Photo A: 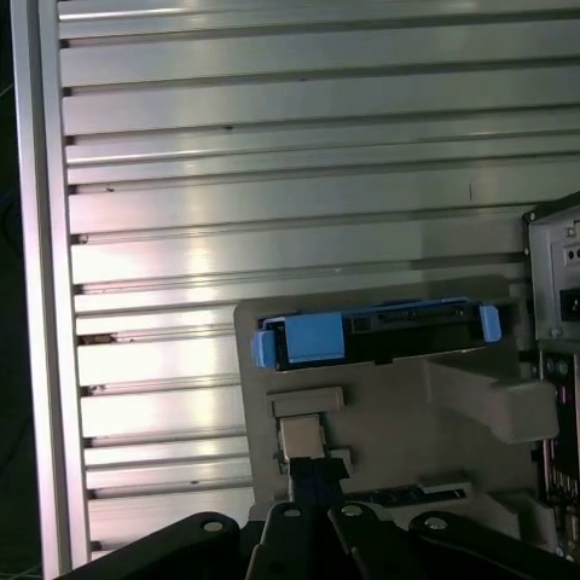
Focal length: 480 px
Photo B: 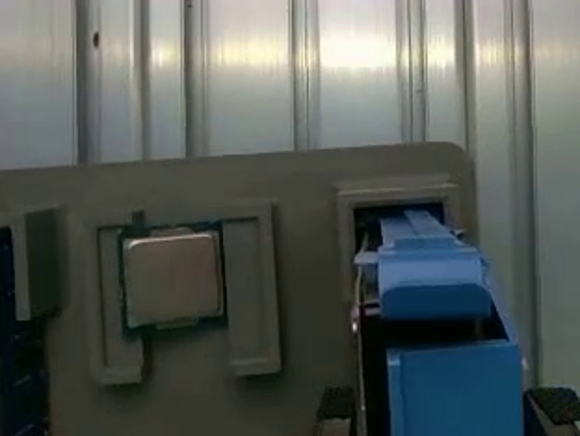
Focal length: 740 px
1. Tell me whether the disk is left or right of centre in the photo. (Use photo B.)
Right.
